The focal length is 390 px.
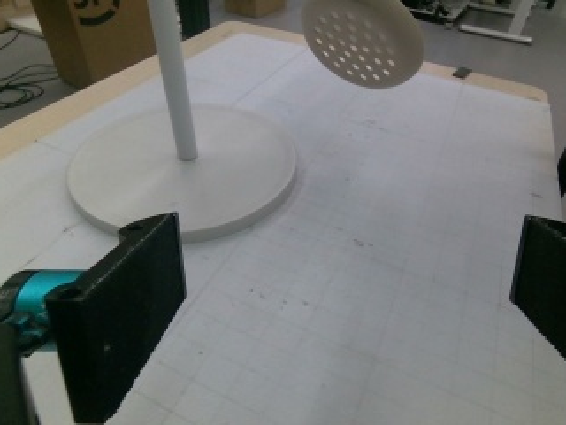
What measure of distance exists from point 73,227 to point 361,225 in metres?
0.235

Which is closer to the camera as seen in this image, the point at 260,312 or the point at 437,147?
the point at 260,312

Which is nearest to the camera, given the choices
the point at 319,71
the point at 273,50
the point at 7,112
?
the point at 319,71

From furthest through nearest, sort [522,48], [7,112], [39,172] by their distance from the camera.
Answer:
[522,48]
[7,112]
[39,172]

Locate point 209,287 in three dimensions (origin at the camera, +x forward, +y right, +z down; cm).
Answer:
(27.7, -5.2, 5.3)

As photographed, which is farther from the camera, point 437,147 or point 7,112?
point 7,112

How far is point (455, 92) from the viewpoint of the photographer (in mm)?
529

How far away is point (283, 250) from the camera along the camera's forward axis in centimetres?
30.4

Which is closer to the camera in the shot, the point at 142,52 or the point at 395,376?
the point at 395,376

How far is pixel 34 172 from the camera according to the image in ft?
1.207

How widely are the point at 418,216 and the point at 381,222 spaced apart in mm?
36

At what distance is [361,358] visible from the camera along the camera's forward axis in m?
0.239

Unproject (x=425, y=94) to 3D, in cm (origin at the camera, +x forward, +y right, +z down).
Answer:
(51.9, 19.8, -16.3)

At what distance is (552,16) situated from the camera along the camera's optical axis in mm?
3255

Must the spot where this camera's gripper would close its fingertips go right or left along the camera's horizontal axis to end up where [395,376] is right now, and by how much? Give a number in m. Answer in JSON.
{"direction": "right", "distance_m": 0.051}

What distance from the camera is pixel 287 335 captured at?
250 mm

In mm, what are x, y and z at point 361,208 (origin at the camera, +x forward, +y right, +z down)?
(343, 71, -4)

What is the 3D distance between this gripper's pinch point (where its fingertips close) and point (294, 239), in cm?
20.1

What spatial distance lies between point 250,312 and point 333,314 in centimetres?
5.7

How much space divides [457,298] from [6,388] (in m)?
0.279

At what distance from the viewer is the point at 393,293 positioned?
276 millimetres

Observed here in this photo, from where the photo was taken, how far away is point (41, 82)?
6.043 feet

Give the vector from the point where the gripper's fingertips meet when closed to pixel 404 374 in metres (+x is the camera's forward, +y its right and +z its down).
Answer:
(0.119, 0.057, 0.092)

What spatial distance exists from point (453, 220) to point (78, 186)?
0.327m

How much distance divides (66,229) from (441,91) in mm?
488

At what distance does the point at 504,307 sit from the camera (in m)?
0.267

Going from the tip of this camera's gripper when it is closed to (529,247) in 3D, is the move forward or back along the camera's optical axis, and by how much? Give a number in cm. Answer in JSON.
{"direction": "back", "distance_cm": 3.7}
